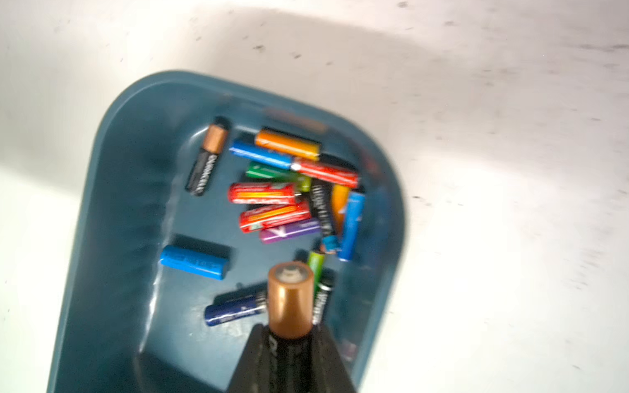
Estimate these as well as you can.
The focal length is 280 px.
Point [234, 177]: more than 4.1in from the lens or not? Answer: Yes.
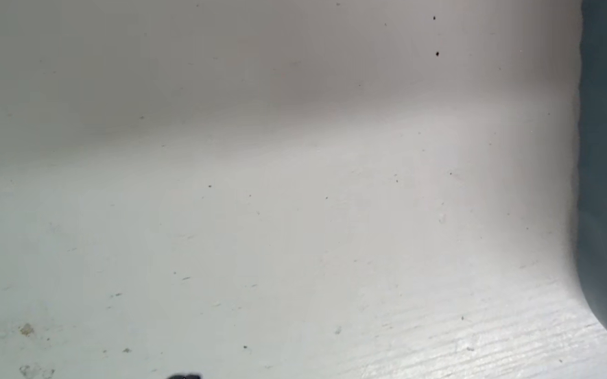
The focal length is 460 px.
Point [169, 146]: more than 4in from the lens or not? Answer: Yes.
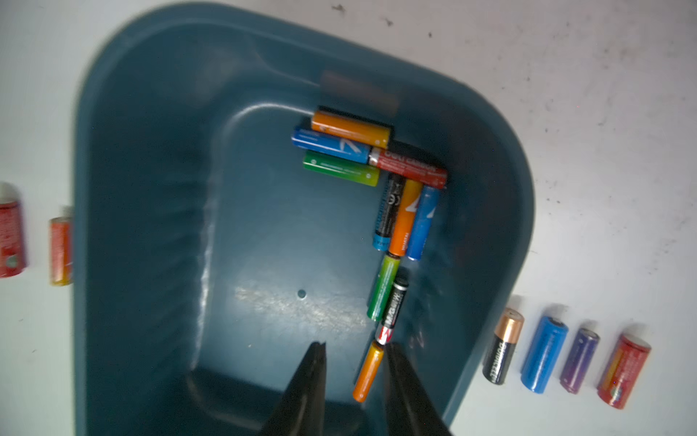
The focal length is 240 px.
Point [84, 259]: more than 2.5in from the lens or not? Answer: Yes.
